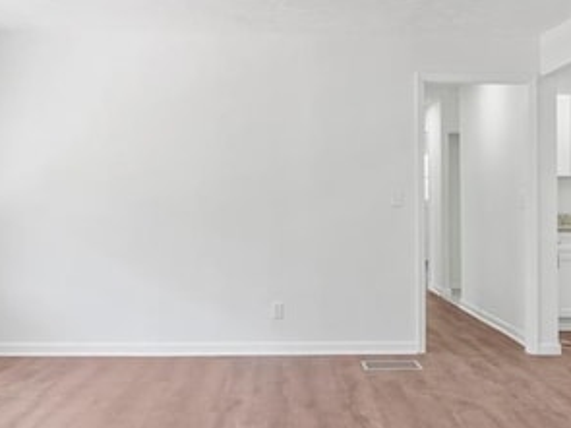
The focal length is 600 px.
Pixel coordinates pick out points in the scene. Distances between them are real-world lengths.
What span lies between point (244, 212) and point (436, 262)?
13.2ft

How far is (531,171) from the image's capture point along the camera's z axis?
15.8 ft

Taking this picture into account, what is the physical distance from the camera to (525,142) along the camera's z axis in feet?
16.0

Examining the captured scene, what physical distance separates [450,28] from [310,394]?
2835mm

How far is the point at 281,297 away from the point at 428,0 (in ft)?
7.90

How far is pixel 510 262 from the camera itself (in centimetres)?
532

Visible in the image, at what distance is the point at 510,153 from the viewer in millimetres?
5321

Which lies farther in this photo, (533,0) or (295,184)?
(295,184)

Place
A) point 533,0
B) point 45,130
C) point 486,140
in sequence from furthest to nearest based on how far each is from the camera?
point 486,140 > point 45,130 > point 533,0

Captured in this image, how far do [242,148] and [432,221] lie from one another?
14.0 feet

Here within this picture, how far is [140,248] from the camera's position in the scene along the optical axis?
4686mm

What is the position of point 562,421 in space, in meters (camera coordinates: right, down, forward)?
(1.51, 1.13, 3.26)

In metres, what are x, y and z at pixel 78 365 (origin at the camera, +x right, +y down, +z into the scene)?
(-1.51, 1.10, 4.44)

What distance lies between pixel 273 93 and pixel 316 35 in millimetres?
554

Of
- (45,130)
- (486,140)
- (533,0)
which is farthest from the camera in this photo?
(486,140)

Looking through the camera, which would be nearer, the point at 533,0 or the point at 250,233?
the point at 533,0

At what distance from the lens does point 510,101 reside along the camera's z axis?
5.31m

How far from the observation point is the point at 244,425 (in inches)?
127

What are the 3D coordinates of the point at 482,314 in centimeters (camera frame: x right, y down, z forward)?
(200, 102, 604)

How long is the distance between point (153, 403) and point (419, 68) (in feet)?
10.3

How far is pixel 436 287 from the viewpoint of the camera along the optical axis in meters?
7.90

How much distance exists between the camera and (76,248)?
4674 millimetres
